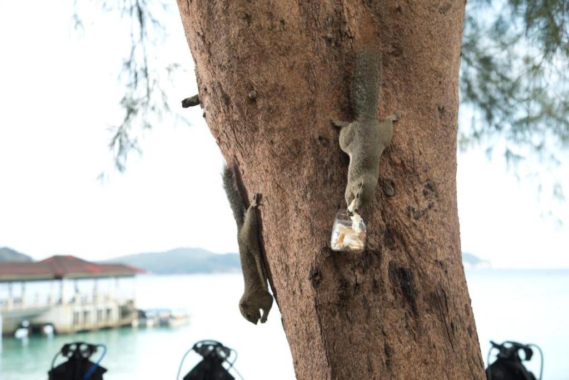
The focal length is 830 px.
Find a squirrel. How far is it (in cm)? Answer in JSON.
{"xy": [364, 131], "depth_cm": 164.7}
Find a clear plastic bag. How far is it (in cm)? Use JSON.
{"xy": [348, 233], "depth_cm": 160.6}
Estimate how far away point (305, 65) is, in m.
1.705
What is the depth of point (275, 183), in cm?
174.5
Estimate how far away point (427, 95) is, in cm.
177.5
